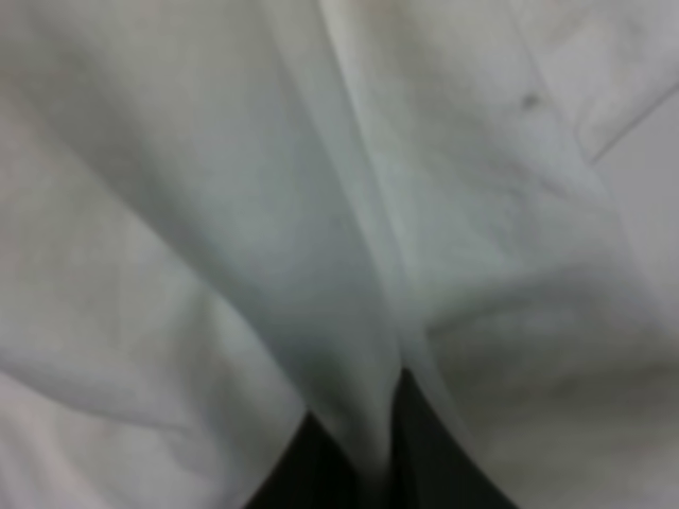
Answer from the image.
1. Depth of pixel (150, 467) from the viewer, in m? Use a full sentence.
Pixel (150, 467) has a depth from the camera of 0.117 metres.
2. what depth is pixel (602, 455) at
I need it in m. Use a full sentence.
In camera coordinates, pixel (602, 455) has a depth of 0.111 metres.
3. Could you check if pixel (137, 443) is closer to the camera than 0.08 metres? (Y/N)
N
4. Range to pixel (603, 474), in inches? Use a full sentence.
Pixel (603, 474) has a depth from the camera of 4.4 inches.
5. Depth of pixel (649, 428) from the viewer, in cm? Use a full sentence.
From where the picture was taken, pixel (649, 428) is about 10.3 centimetres away.
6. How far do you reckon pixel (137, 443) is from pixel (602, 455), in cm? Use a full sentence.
A string stretched from pixel (137, 443) to pixel (602, 455) would measure 8.1 centimetres.
